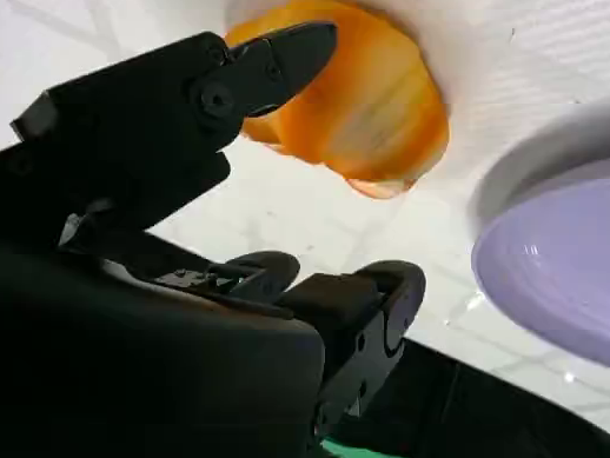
1. how much further back is the spot at 541,374 compared to the spot at 583,284
Report lengths in inches. Digits only.
6.0
2. I want the one farther from the camera, the spot at 277,219 or the spot at 323,92.
spot at 277,219
3. Compute the depth of the spot at 1,72 in camera coordinates. Report lengths in inches. Digits only.
13.2
4. In this image, is the spot at 558,39 over 3 inches away from the camera?
yes
